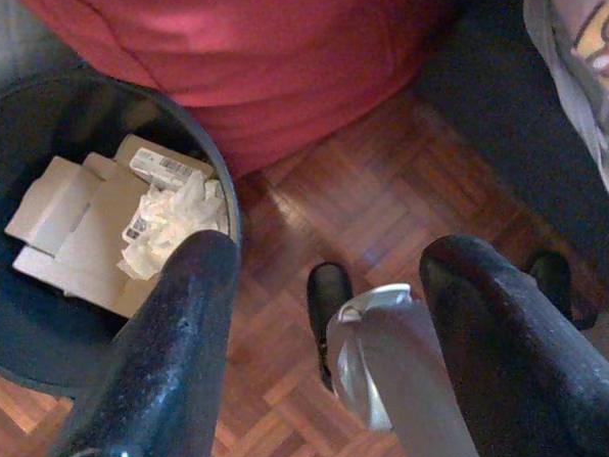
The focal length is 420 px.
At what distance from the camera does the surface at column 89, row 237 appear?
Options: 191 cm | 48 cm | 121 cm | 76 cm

48 cm

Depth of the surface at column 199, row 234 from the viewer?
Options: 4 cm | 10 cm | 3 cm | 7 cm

10 cm

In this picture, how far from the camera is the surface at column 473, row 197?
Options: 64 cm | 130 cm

64 cm

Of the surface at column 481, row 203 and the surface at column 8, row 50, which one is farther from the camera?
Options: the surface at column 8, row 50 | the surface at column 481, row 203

the surface at column 481, row 203

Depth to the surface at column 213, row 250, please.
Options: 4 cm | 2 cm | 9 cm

9 cm

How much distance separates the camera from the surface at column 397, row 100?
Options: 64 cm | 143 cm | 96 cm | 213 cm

64 cm

